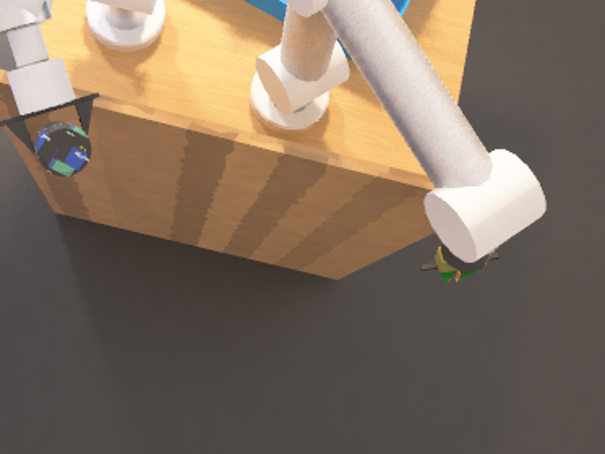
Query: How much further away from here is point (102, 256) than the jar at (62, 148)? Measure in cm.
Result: 130cm.
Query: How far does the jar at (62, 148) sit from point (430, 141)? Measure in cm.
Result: 47cm.
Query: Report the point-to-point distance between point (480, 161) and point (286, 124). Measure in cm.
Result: 49cm.
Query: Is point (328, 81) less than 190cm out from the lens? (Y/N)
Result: Y.
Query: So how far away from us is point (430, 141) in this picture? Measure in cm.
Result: 114cm.
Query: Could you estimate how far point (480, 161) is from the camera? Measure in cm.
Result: 114cm.
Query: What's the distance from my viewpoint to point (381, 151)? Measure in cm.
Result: 161cm.
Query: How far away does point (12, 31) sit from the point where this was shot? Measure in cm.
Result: 110cm.
